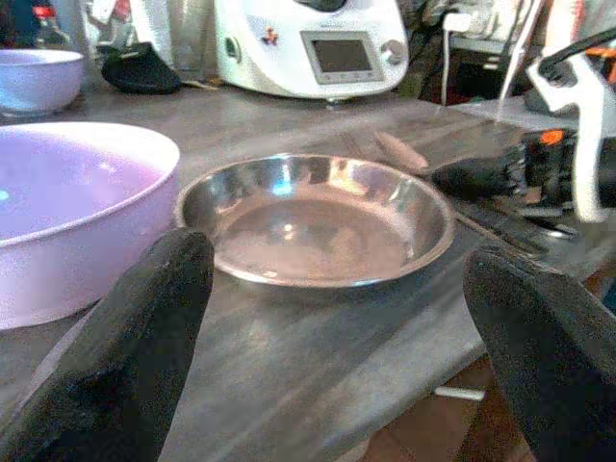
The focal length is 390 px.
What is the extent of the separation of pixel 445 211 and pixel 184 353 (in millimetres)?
189

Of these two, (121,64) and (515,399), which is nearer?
(515,399)

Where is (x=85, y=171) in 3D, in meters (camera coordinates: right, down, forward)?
(-0.130, -0.034, 0.225)

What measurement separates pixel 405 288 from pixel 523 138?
0.452 ft

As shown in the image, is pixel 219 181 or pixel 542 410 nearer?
pixel 542 410

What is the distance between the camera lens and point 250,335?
177 mm

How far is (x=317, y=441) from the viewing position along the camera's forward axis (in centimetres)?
13.9

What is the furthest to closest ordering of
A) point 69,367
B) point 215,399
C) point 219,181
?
point 219,181, point 215,399, point 69,367

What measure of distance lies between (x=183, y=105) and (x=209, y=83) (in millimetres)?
141

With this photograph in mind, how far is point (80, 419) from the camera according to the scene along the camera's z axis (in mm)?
53

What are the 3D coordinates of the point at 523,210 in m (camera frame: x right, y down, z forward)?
(0.156, -0.015, 0.284)

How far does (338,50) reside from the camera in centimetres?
56.4

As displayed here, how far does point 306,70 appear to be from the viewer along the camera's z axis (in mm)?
534

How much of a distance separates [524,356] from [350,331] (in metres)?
0.11

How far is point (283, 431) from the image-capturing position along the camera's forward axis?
0.458 ft

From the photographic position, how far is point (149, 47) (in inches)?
22.50

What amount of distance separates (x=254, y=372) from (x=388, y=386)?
55mm

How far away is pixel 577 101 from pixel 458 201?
0.10 meters

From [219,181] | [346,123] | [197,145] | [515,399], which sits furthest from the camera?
[346,123]

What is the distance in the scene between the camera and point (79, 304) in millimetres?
165

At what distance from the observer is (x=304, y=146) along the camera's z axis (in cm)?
41.0

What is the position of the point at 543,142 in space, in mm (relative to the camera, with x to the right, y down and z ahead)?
(149, -56, 247)
